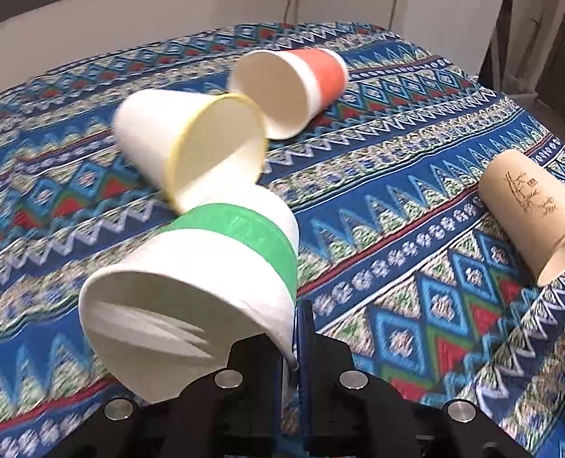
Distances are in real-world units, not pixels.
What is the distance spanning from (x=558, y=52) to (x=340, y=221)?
3075mm

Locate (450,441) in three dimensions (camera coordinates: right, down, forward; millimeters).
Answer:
(33, 42, 55)

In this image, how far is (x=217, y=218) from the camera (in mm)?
112

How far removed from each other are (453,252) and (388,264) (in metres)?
0.052

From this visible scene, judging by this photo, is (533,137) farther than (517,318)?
Yes

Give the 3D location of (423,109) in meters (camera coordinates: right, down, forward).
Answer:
(0.151, -0.129, 0.341)

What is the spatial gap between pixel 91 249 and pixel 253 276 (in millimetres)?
145

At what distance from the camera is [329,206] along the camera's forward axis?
9.12 inches

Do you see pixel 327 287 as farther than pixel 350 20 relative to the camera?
No

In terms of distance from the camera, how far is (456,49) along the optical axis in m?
0.877

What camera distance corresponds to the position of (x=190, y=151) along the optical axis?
0.185 metres

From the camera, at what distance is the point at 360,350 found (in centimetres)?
16.7

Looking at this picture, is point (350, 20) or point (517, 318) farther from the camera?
point (350, 20)

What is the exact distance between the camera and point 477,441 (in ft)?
0.169

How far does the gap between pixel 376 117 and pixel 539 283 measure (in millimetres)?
208

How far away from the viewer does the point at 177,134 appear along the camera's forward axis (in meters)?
0.166

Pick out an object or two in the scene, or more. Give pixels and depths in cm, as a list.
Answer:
- patterned tablecloth (431, 337): 17.3 cm

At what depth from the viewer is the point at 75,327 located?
15.8 cm
